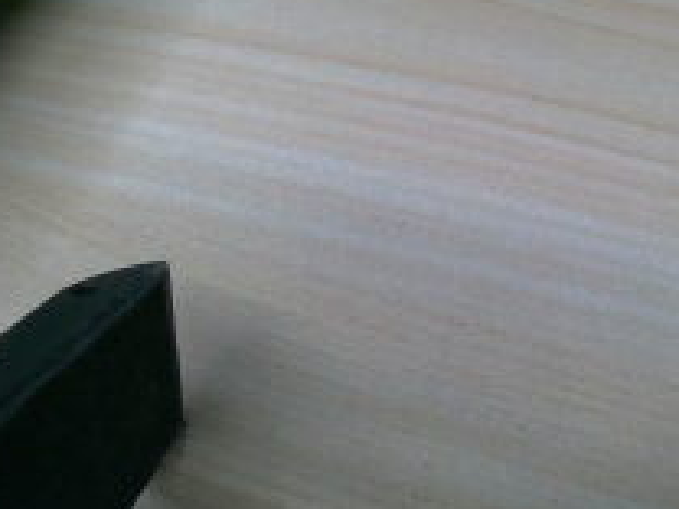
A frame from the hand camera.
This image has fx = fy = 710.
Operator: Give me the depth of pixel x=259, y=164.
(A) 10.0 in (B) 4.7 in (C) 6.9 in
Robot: B
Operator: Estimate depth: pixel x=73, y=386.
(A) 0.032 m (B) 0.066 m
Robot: B
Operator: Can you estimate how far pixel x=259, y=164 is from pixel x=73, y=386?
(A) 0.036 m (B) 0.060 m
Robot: B
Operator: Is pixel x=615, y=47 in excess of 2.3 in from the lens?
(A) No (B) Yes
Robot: B
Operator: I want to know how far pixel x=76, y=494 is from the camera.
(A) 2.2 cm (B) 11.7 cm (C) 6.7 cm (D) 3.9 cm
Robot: C
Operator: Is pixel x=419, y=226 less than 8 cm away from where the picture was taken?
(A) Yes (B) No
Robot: B
